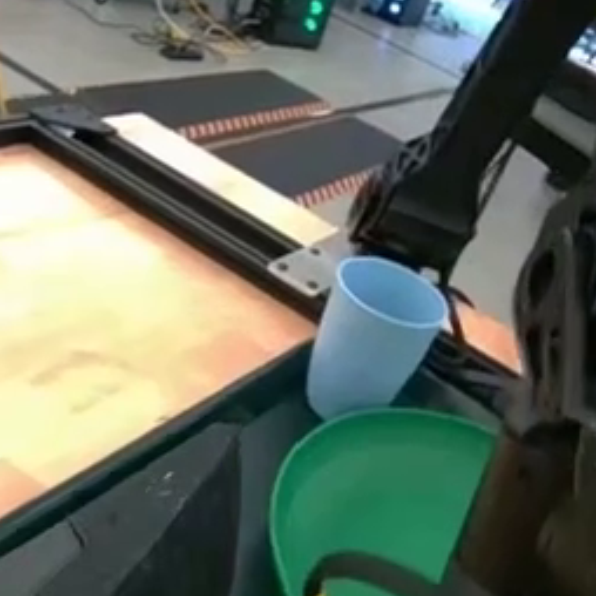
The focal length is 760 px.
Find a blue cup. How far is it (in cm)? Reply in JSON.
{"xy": [371, 336], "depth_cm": 48.9}
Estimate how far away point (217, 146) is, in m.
3.159
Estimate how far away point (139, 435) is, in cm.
46.6
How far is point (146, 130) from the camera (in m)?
0.816
